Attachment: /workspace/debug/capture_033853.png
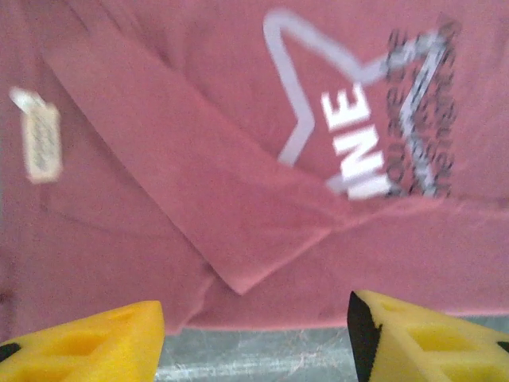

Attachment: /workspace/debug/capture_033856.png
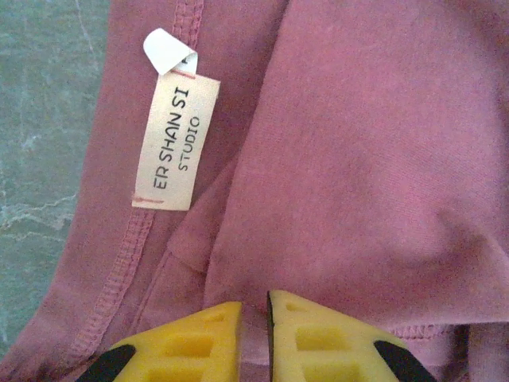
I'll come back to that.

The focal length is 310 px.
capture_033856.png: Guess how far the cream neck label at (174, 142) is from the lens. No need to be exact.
9 cm

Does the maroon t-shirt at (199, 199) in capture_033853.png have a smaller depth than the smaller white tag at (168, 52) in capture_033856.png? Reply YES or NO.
NO

